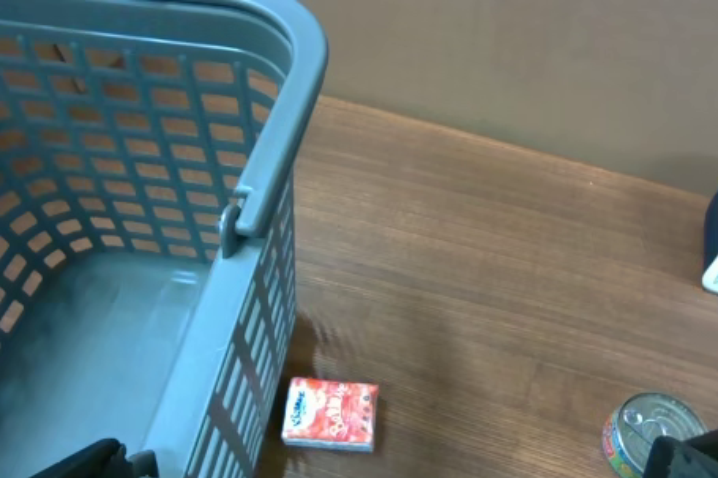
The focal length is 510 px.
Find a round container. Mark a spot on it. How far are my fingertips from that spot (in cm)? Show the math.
Where the fingertips would meet: at (383, 466), depth: about 9.5 cm
Round container: at (652, 415), depth: about 41.5 cm
Forward = object depth - fingertip depth = 41.5 - 9.5 = 32.0 cm
Right of the fingertips: about 21.6 cm
Down from the fingertips: about 7.3 cm
Distance = sqrt(forward^2 + right^2 + down^2) = sqrt(32.0^2 + 21.6^2 + 7.3^2) = 39.3 cm
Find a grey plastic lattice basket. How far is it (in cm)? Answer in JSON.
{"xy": [92, 128], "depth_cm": 36.3}
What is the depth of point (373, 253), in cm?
53.6
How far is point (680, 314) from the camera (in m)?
0.506
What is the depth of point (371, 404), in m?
0.416
